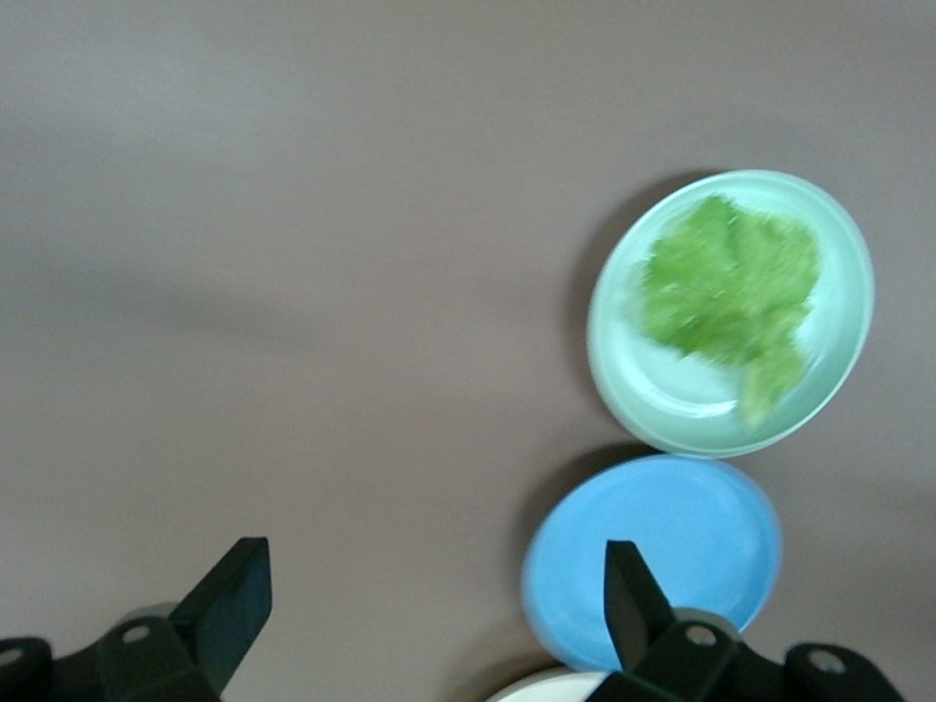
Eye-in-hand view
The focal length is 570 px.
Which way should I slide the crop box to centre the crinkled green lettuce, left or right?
right
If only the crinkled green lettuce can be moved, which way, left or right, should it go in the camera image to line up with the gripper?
left
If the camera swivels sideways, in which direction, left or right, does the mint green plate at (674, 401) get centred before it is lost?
right
